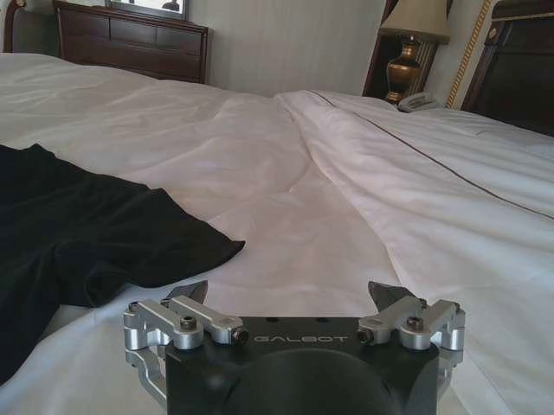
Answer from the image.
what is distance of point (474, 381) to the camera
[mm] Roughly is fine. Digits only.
229
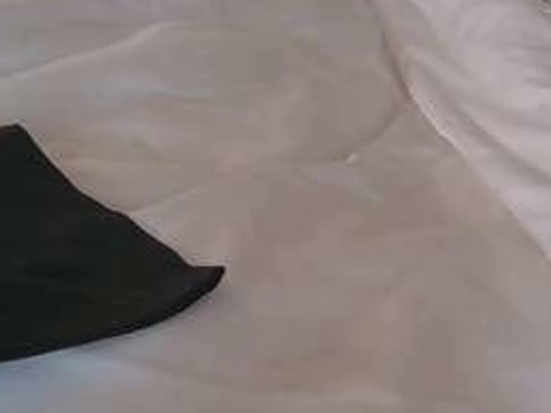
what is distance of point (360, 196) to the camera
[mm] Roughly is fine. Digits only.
462
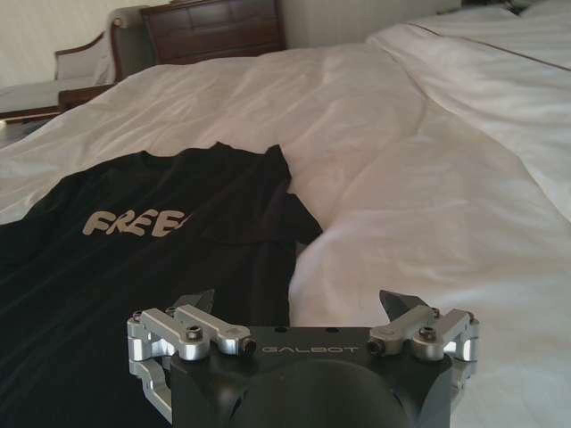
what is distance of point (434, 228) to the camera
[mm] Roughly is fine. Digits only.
409
